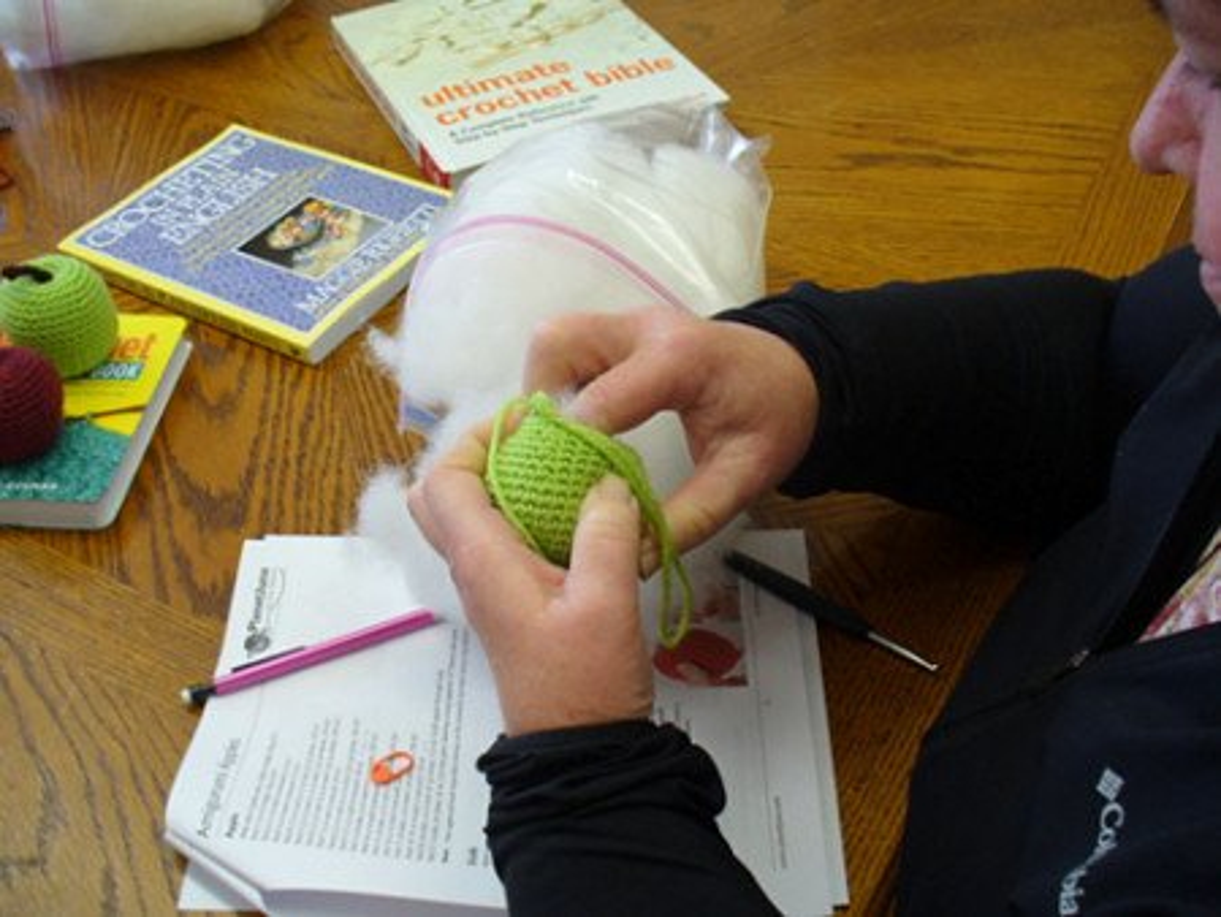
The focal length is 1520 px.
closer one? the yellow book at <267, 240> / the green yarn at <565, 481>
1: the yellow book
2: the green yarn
2
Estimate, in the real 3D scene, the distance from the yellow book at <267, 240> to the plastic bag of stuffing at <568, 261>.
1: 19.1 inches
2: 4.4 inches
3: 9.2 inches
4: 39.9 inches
3
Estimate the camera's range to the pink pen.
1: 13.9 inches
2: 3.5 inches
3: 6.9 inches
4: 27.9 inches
4
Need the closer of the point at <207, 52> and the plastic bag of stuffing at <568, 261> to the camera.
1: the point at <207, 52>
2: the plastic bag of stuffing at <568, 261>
2
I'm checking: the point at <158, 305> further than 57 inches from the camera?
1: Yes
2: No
2
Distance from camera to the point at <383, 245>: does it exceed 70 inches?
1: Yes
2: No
2
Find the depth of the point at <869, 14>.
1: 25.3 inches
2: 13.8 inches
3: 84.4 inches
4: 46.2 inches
4
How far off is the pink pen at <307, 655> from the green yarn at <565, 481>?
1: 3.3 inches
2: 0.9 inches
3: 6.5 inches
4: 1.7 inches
3
